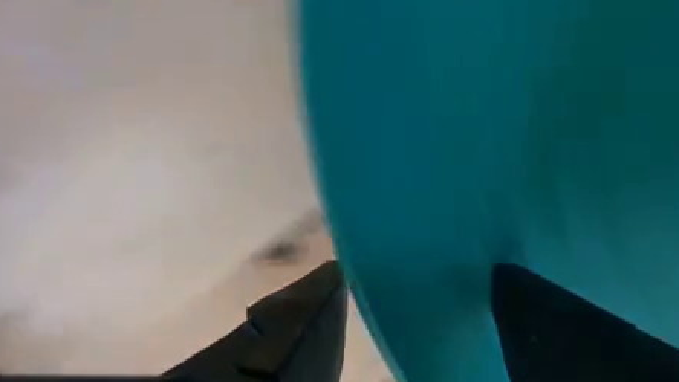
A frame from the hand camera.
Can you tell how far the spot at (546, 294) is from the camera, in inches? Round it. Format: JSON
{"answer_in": 3}
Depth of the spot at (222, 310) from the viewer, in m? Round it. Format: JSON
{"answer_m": 0.15}
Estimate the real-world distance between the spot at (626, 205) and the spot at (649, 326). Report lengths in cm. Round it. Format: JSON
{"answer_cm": 3}
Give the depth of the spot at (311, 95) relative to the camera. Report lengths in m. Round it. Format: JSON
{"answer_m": 0.10}
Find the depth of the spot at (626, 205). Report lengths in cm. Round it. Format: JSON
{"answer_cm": 10}
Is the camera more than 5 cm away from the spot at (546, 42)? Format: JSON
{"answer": true}
